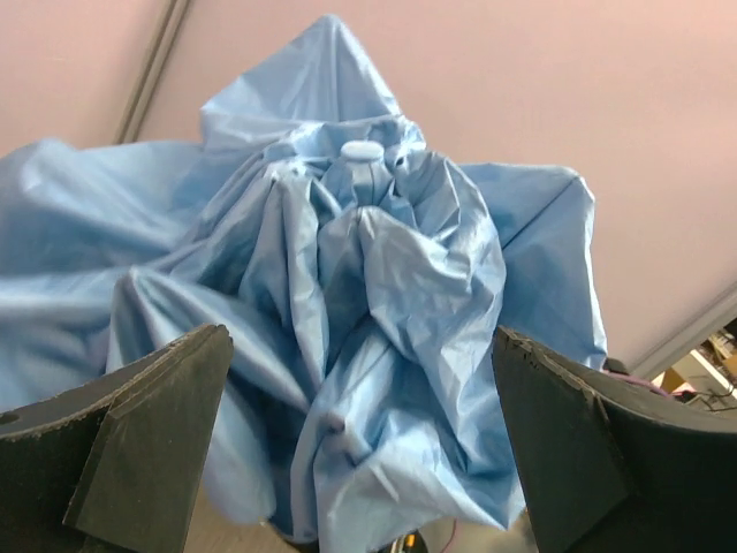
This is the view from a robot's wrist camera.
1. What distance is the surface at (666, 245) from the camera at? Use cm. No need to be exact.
70
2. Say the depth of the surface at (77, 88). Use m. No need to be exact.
0.72
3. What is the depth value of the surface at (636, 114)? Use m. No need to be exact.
0.65
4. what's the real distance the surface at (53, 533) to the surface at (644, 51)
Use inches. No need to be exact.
31
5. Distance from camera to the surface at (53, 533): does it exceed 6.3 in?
No.
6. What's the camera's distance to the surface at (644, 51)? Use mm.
624
